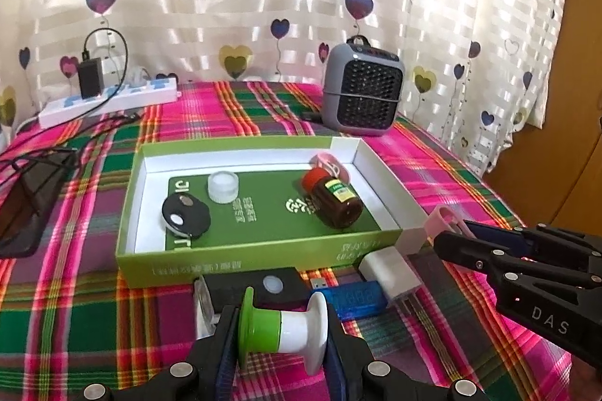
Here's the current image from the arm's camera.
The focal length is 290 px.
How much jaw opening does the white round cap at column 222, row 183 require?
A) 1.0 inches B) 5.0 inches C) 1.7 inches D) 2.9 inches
A)
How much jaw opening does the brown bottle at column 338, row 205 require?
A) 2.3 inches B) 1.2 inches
B)
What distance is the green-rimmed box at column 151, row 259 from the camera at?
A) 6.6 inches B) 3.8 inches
A)
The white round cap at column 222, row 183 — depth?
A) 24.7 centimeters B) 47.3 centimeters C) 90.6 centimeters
A)
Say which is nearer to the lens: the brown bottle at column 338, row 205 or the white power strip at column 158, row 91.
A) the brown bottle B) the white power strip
A)
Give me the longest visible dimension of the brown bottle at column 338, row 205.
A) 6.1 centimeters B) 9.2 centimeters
A)
